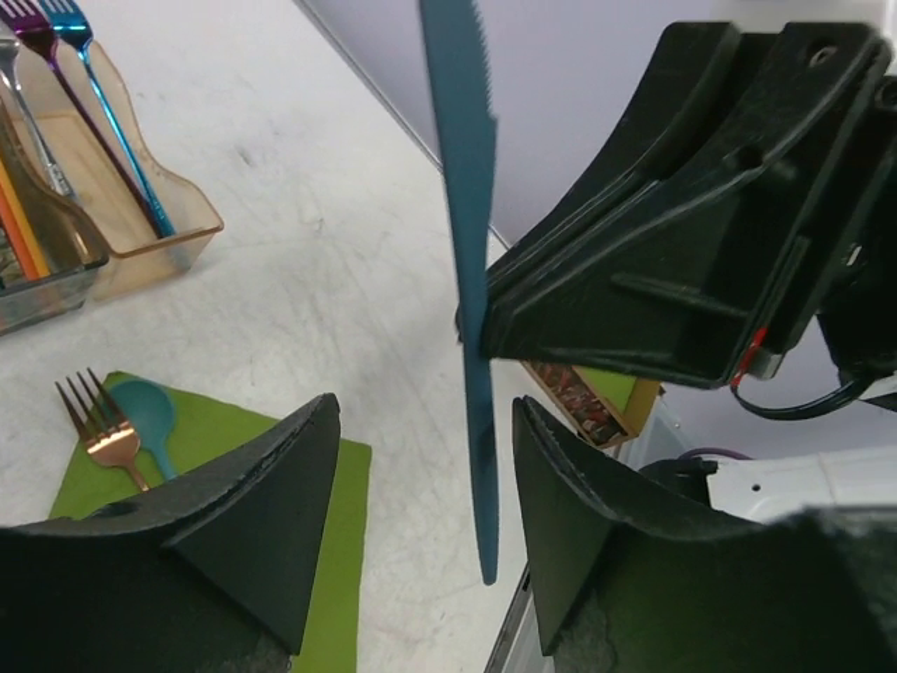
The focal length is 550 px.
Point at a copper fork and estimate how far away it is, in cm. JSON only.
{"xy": [107, 433], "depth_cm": 33.3}
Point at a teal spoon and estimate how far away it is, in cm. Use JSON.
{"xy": [145, 400], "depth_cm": 34.6}
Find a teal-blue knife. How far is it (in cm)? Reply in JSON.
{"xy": [453, 28], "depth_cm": 9.4}
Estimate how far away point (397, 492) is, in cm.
45.5
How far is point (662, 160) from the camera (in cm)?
15.4
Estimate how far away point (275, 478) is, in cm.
9.5
